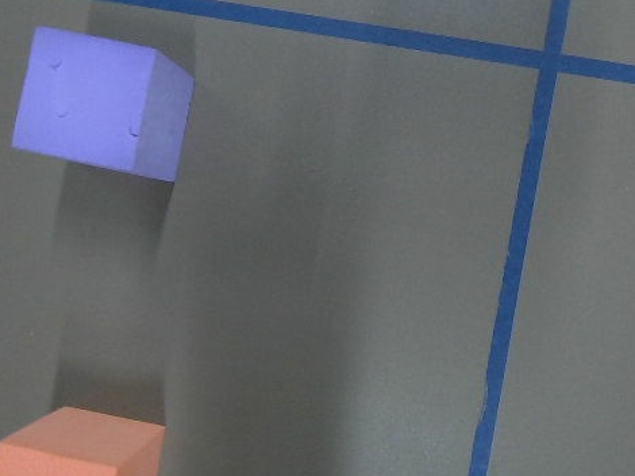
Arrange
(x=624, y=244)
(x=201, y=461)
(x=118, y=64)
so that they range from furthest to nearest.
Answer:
(x=201, y=461), (x=624, y=244), (x=118, y=64)

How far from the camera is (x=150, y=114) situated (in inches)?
12.16

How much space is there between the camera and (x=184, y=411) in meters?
0.362

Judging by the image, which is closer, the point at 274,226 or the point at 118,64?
the point at 118,64

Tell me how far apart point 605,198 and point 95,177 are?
0.948ft

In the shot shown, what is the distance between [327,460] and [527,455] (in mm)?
111

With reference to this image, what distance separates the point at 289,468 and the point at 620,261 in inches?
8.58

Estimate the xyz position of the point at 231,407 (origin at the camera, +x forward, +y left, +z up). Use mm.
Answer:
(359, 48, -96)

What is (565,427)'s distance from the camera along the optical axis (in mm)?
338

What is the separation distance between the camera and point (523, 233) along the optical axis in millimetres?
340

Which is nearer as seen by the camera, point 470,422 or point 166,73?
point 166,73

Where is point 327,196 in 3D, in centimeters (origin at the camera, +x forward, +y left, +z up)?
(35.2, -0.6, 2.3)

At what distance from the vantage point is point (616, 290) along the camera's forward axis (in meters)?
0.335

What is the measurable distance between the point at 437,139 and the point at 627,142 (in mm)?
105

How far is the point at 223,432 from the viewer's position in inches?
14.15

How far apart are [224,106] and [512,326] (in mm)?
204

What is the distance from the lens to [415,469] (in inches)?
13.69

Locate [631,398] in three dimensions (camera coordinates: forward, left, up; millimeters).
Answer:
(334, -173, -88)

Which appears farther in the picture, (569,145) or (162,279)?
(162,279)

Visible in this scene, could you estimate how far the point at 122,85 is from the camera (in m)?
0.302

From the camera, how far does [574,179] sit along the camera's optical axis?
337 mm

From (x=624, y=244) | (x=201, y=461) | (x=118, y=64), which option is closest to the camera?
(x=118, y=64)

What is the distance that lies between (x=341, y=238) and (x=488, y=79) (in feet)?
0.399
